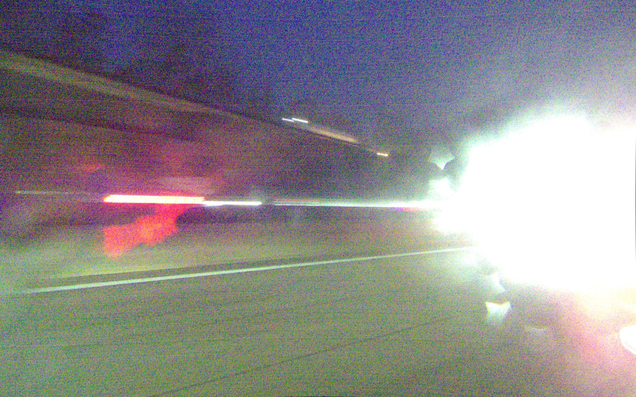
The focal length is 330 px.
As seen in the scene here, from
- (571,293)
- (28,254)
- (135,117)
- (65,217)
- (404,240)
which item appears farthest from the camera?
(135,117)

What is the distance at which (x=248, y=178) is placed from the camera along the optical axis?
1109 inches

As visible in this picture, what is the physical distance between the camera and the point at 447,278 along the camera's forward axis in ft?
21.5

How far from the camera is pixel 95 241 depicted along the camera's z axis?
256 inches

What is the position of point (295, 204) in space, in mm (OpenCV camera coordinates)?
(-882, 127, 11600)

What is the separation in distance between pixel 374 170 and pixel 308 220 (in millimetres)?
30632

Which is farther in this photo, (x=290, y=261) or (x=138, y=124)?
(x=138, y=124)

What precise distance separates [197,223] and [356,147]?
3615cm

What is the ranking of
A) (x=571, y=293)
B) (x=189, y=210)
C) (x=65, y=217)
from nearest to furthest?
(x=571, y=293) → (x=65, y=217) → (x=189, y=210)

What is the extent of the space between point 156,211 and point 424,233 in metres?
8.90

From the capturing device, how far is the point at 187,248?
738 centimetres

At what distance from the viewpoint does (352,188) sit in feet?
110

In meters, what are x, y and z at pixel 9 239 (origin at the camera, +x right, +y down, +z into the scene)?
(-5.56, 0.67, 5.84)

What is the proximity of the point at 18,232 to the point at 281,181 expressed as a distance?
79.9ft

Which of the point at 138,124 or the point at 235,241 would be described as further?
the point at 138,124

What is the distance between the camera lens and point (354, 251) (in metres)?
9.75

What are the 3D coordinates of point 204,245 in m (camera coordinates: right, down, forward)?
(-2.71, 1.00, 7.62)

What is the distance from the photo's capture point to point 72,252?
6308mm

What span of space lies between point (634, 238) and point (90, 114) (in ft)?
87.0

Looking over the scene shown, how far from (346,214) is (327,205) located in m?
1.17

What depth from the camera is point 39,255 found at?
19.8 ft

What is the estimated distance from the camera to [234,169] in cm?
2682
